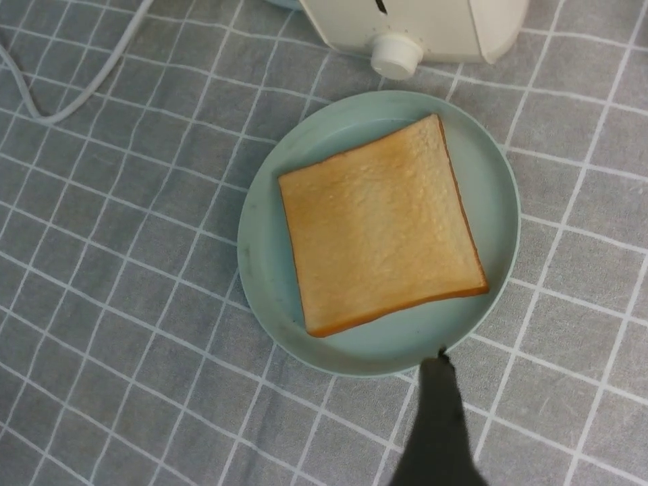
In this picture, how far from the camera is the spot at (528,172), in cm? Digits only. 37.5
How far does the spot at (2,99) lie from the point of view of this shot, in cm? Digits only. 61.5
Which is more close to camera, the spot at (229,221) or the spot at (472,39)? spot at (472,39)
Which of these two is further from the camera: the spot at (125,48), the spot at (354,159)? spot at (125,48)
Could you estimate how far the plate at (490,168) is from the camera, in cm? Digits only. 37.5
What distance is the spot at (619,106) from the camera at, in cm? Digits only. 36.1
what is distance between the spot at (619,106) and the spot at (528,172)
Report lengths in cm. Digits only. 6.3
